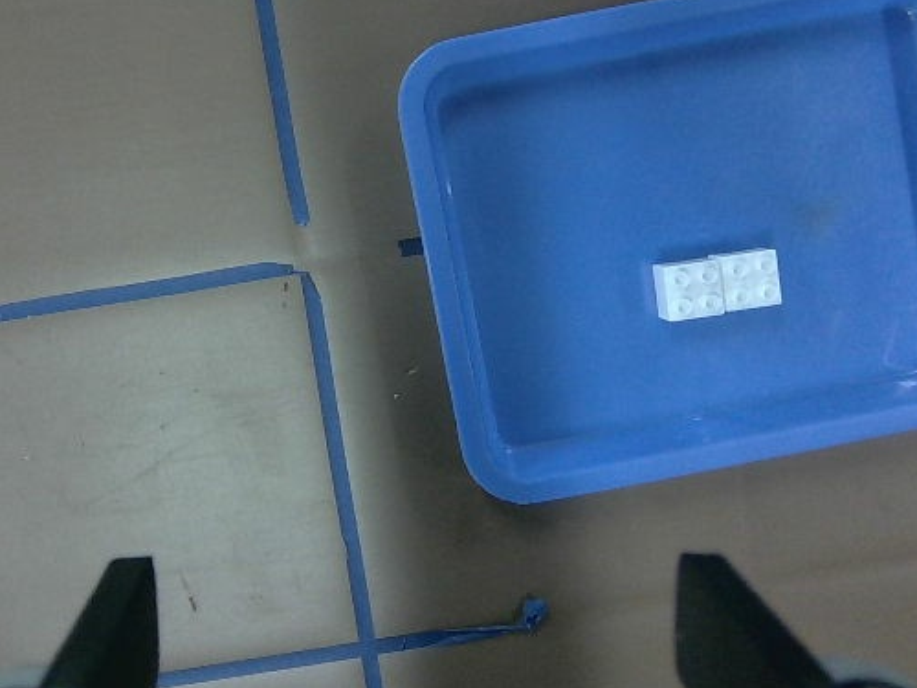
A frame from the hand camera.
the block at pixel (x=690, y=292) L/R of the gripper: right
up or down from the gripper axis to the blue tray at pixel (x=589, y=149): up
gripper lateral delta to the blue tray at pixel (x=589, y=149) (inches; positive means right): 4.9
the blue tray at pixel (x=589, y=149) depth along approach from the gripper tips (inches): 14.1
